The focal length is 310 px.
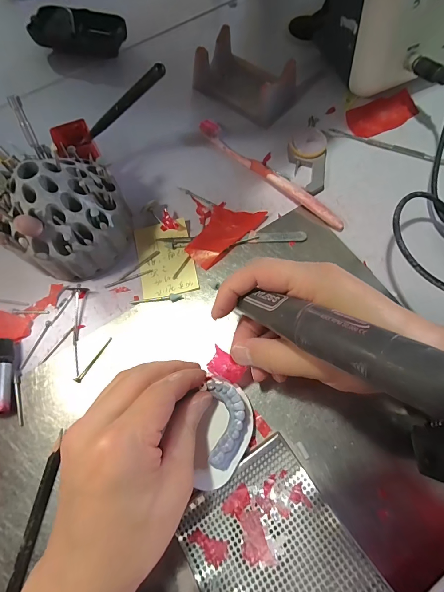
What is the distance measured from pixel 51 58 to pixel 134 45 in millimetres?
103

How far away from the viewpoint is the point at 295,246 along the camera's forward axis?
0.965 feet

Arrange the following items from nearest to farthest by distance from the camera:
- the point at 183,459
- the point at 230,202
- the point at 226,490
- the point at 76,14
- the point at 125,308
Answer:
1. the point at 183,459
2. the point at 226,490
3. the point at 125,308
4. the point at 230,202
5. the point at 76,14

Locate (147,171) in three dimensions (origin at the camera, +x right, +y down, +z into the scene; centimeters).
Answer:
(-7.8, -13.1, 32.9)

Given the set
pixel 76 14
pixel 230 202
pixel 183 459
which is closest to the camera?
pixel 183 459

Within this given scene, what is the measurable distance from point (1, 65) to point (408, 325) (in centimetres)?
52.8

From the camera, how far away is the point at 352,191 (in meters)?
0.320

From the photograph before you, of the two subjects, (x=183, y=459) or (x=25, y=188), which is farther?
(x=25, y=188)

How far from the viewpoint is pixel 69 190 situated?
0.236 metres

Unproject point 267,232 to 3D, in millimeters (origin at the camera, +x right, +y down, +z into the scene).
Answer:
(44, -61, 299)

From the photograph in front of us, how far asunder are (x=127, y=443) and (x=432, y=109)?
1.458 ft

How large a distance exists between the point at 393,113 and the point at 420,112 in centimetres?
3.2

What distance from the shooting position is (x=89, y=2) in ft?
1.397

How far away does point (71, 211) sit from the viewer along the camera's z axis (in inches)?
9.40

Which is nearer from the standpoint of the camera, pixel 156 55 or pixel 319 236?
pixel 319 236

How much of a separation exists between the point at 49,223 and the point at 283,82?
270 mm

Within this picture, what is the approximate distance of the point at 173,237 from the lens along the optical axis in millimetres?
302

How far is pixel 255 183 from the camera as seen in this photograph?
1.050ft

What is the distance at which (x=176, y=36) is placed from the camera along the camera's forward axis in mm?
397

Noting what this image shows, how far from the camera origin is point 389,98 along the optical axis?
0.356 meters

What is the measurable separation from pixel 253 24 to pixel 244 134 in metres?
0.191

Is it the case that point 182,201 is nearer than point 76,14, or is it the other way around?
point 182,201

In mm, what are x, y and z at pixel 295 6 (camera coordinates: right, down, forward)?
(96, -380, 413)
